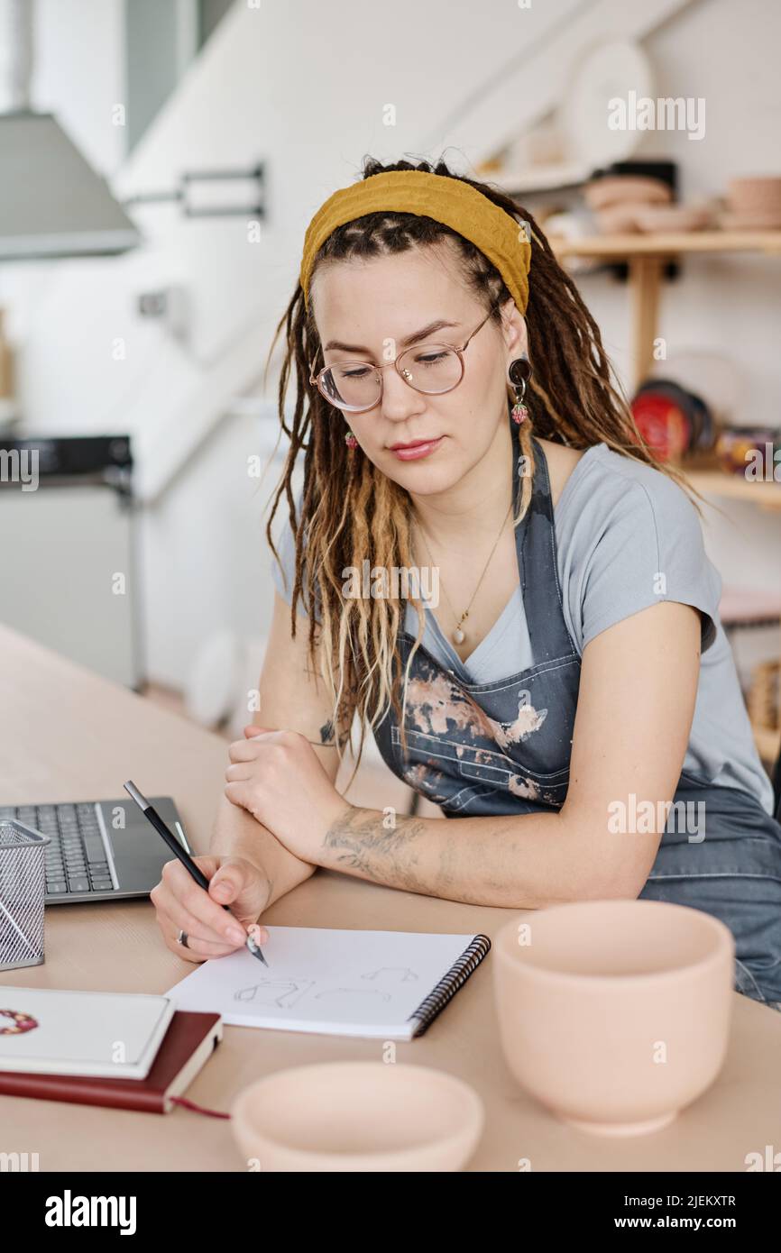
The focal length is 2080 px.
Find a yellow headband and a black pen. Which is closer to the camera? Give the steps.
Yellow headband: pixel (436, 207), depth ~ 148.9 cm
Black pen: pixel (180, 854), depth ~ 134.9 cm
Depths: 134.9 < 148.9
Closer to the camera: black pen
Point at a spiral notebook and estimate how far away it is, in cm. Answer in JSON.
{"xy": [336, 982], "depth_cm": 128.7}
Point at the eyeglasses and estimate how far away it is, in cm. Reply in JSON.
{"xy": [408, 365], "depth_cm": 146.5}
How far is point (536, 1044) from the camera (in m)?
1.078
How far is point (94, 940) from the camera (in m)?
1.375
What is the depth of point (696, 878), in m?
1.568
